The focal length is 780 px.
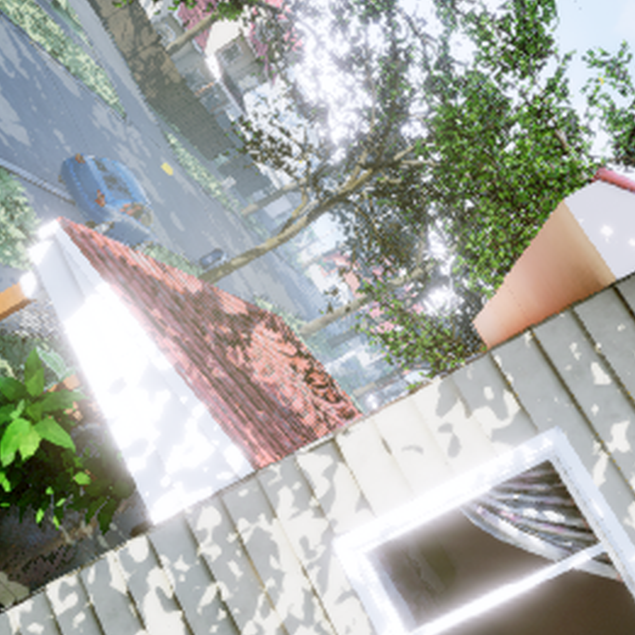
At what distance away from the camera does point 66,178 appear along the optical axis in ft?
56.7

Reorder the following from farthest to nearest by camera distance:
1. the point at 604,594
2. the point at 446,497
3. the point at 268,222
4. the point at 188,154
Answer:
the point at 268,222
the point at 188,154
the point at 604,594
the point at 446,497

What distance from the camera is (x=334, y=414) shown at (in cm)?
948

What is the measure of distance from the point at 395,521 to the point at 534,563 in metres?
3.84

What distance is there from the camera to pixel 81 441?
1092 centimetres

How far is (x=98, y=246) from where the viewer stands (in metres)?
5.17

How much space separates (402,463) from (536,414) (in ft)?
2.52

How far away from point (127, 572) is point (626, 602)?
5.03 meters

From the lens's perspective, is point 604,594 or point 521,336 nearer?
point 521,336

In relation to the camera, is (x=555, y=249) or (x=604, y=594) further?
(x=604, y=594)

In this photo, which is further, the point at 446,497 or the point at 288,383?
the point at 288,383

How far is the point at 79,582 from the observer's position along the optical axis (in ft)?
15.4

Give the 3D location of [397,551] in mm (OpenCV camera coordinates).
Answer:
(618, 1920, 6833)

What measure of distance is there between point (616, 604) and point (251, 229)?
48.9 metres

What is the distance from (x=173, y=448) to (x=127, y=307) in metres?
0.91

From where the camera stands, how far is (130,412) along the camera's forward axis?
15.7 ft

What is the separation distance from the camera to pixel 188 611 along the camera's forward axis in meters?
4.60

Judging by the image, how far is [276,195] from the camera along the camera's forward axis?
53798 millimetres

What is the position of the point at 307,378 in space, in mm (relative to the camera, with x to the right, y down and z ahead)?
(-184, 717, 9856)

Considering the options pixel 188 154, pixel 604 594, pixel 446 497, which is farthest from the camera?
pixel 188 154

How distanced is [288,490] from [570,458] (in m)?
1.54

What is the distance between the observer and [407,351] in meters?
21.2

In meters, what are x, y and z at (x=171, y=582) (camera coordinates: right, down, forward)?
(-0.88, 1.53, 4.62)
